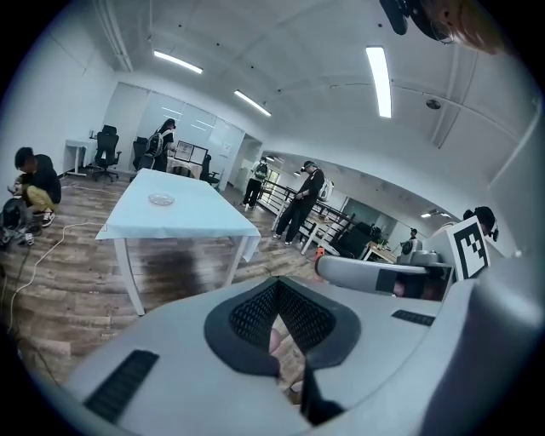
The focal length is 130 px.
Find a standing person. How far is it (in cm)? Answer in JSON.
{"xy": [302, 200], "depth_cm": 235.6}
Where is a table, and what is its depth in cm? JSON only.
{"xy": [187, 213], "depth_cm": 66.4}
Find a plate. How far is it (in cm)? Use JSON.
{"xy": [160, 199], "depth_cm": 62.1}
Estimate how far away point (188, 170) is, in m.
3.01
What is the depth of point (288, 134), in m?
4.31
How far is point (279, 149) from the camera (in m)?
4.60
